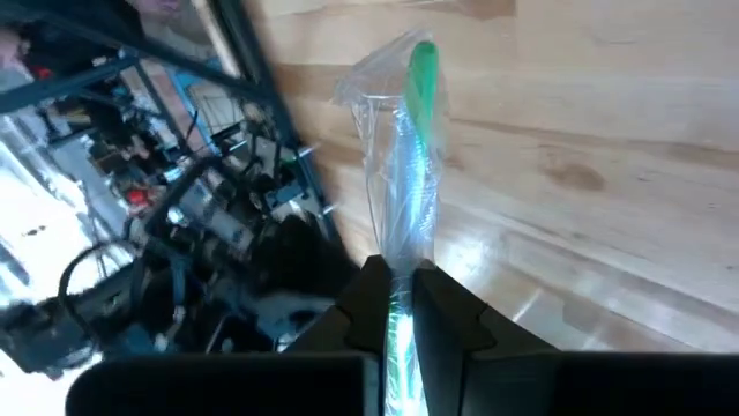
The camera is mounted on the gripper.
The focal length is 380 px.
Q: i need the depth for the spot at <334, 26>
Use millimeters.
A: About 345 mm
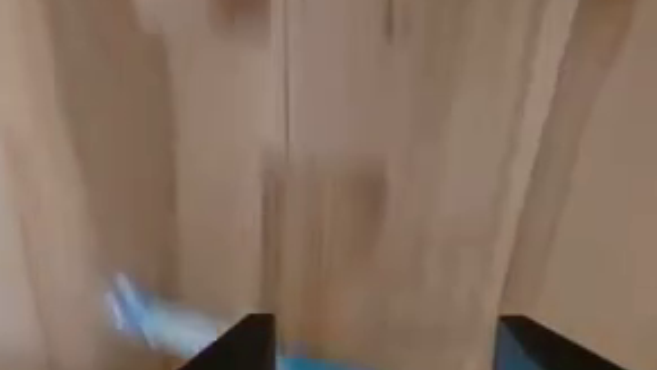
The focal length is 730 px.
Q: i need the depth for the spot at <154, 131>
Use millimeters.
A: About 251 mm
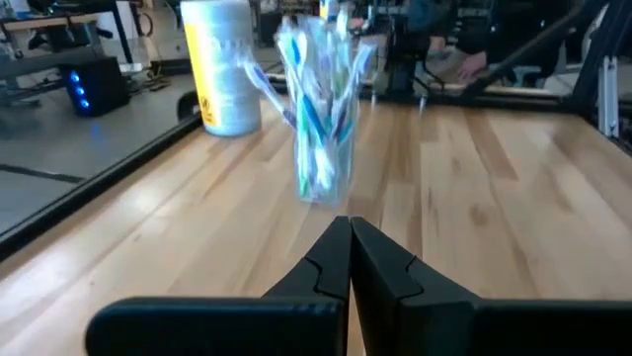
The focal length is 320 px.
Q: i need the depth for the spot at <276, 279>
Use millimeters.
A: About 296 mm
